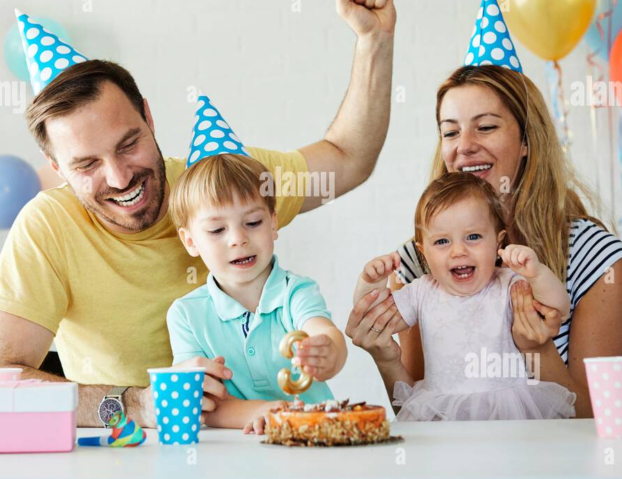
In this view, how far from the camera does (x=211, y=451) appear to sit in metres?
1.19

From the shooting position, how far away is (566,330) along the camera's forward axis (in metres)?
1.95

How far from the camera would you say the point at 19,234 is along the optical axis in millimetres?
1899

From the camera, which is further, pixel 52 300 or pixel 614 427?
pixel 52 300

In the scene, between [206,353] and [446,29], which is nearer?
[206,353]

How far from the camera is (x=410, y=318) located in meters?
1.91

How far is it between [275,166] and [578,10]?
160cm

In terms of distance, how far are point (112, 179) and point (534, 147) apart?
90 centimetres

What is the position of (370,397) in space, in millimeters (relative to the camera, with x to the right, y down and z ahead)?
(262, 697, 4127)

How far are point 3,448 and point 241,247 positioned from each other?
63 cm

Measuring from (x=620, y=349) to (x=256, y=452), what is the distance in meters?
1.05

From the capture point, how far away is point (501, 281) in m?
1.88

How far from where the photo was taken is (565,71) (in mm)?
3946

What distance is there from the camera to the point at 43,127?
1.93 meters

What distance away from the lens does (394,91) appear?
4093 mm

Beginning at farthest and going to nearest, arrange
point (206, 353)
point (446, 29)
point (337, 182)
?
point (446, 29)
point (337, 182)
point (206, 353)

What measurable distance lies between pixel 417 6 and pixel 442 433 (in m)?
3.06

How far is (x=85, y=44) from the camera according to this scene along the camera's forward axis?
4.26 metres

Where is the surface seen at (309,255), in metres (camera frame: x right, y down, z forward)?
(0.00, 0.07, 4.14)

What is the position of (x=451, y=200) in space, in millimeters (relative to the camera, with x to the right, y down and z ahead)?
(275, -77, 1824)

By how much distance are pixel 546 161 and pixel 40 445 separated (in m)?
1.26

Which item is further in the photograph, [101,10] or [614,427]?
[101,10]

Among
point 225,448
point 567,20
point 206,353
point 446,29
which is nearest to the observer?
point 225,448
